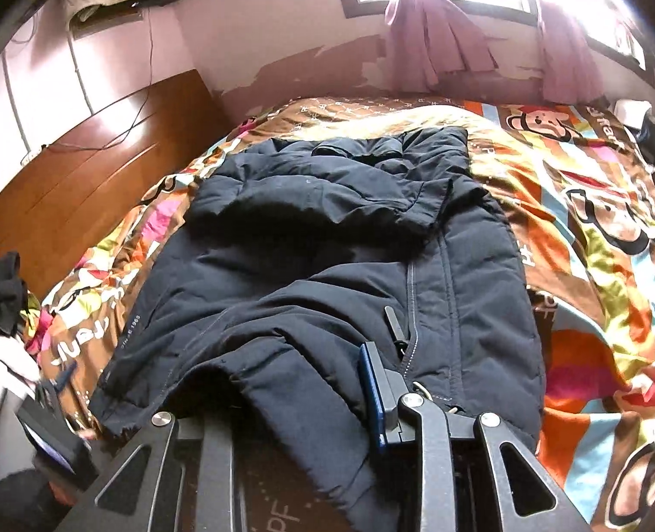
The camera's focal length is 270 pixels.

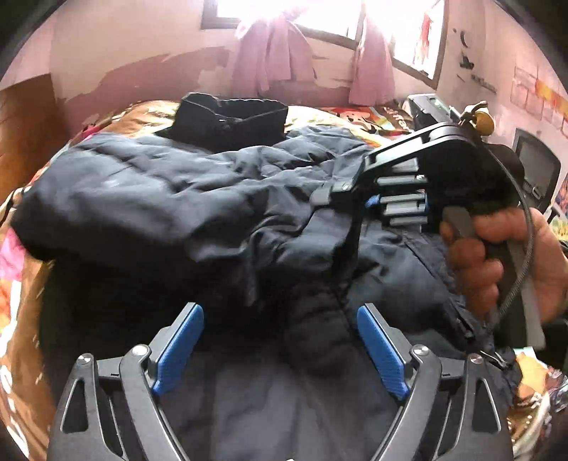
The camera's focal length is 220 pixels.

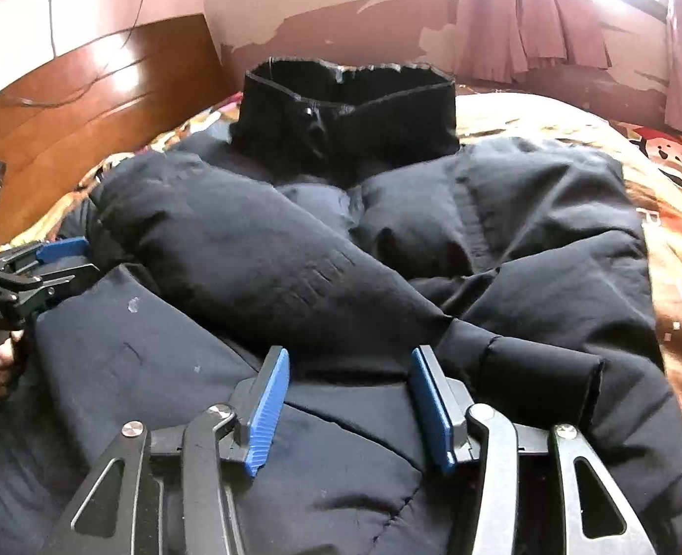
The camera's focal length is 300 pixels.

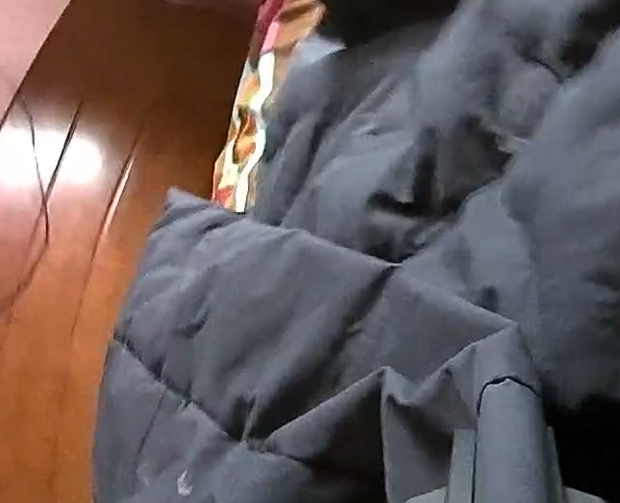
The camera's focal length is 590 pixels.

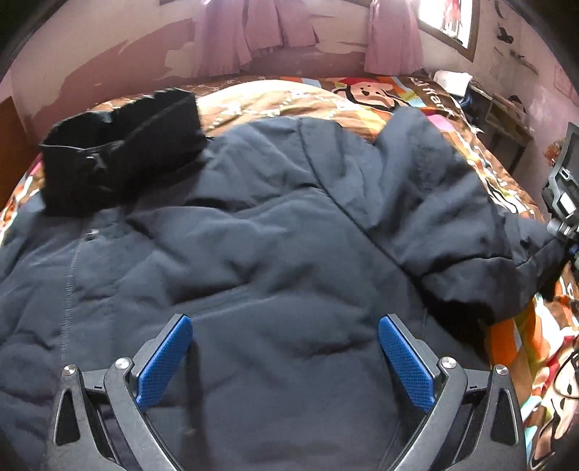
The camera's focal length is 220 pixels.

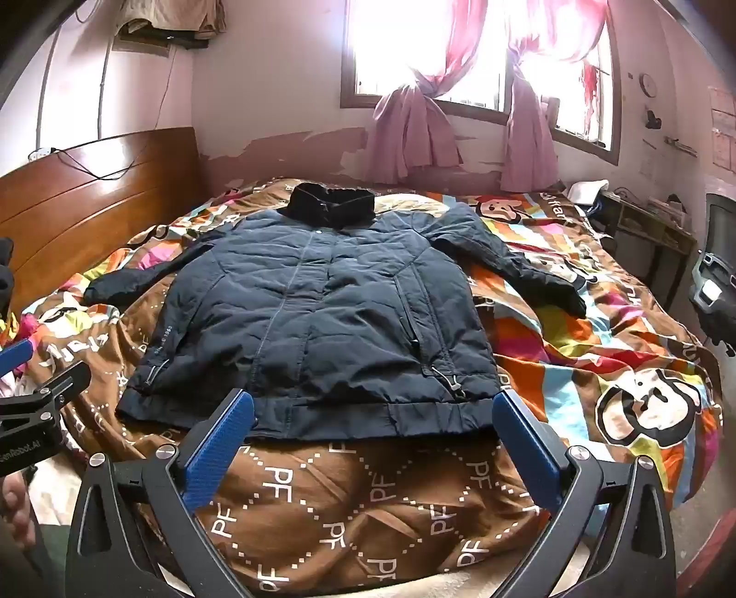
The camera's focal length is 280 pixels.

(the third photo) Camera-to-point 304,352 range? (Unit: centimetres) 11.5 cm
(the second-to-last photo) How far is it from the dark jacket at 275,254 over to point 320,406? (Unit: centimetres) 9.9 cm
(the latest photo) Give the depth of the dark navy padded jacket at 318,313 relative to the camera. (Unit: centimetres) 40.8 cm
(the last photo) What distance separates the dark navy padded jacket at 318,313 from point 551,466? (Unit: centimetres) 37.2 cm
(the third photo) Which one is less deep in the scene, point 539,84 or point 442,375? point 442,375
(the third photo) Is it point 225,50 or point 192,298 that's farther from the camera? point 225,50
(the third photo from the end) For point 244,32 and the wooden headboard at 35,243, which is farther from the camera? point 244,32
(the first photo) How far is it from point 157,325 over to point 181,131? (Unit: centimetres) 130.1 cm
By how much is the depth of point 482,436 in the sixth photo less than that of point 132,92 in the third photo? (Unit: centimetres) 46.5 cm
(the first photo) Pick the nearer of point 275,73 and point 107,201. point 107,201
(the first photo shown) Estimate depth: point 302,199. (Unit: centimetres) 28.0 cm
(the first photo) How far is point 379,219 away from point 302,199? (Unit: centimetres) 8.6 cm
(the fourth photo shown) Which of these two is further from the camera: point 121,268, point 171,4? point 171,4
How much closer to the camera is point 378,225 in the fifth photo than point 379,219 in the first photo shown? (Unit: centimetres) 9.7 cm
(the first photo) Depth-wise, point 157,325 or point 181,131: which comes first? point 157,325
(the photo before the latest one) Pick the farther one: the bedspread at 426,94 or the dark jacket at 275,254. the bedspread
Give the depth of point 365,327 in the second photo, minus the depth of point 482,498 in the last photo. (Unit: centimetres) -12.0 cm
